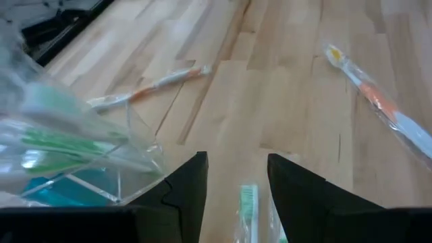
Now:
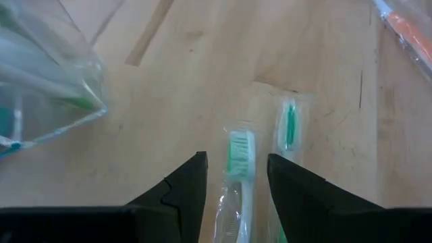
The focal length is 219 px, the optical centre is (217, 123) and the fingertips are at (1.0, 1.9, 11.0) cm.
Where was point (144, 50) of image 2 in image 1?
[187, 133]
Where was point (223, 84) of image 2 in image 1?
[238, 152]
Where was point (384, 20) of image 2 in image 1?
[358, 89]
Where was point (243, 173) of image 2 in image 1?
[250, 213]
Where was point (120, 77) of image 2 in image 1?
[173, 153]
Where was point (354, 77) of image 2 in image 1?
[333, 137]
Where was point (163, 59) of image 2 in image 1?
[199, 138]
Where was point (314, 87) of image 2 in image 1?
[303, 148]
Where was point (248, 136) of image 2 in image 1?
[253, 187]
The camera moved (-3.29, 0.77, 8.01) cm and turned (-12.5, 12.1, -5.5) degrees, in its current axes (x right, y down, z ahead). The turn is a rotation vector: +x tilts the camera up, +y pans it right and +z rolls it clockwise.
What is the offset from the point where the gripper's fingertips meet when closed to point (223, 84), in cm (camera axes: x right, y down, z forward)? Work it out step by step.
In image 1: (238, 152)
Lens distortion: small
Corrected for the turn = (238, 152) rotated by (12.5, -12.1, 5.5) degrees = (191, 104)
Parallax in x = 191 - 223 = -32 px
Pixels from centre = 191 - 217 = -26 px
Depth = (focal length * move right - pixels from centre * move ahead) / parallax = (219 * (-3.29) - (-26) * 8.01) / (-32) = (-720.51 - (-208.26)) / (-32) = -512.25 / (-32) = 16.0 cm
Right of the camera = (x - centre x) * depth / focal length = (223 - 217) * 16.0 / 219 = 0.4 cm
Down from the camera = (y - centre y) * depth / focal length = (84 - 123) * 16.0 / 219 = -2.8 cm
Offset = (right, down, depth) - fingertips = (0.4, -2.8, 16.0) - (1.0, 1.9, 11.0) = (-0.6, -4.7, 5.0) cm
Between the fingers? no
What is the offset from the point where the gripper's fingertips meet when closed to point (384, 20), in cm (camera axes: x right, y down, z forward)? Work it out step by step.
In image 1: (358, 89)
Lens distortion: small
Corrected for the turn = (358, 89) rotated by (12.5, -12.1, 5.5) degrees = (309, 55)
Parallax in x = 309 - 384 = -75 px
Pixels from centre = 309 - 217 = 92 px
Depth = (focal length * move right - pixels from centre * move ahead) / parallax = (219 * (-3.29) - 92 * 8.01) / (-75) = (-720.51 - 736.92) / (-75) = -1457.43 / (-75) = 19.4 cm
Right of the camera ~ 14.9 cm
Down from the camera ~ -9.3 cm
Offset = (right, down, depth) - fingertips = (14.9, -9.3, 19.4) - (1.0, 1.9, 11.0) = (13.9, -11.2, 8.4) cm
Between the fingers? no
